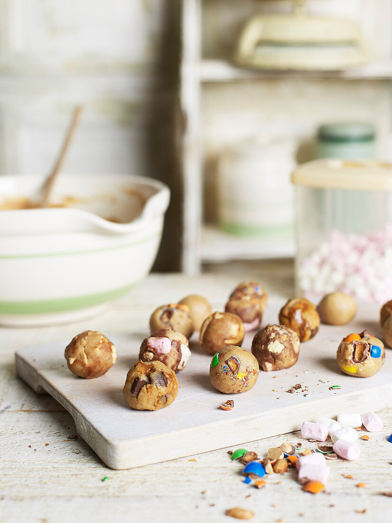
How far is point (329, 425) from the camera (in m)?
0.568
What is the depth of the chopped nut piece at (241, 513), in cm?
45.4
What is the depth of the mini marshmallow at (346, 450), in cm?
52.9
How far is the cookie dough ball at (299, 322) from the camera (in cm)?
71.4
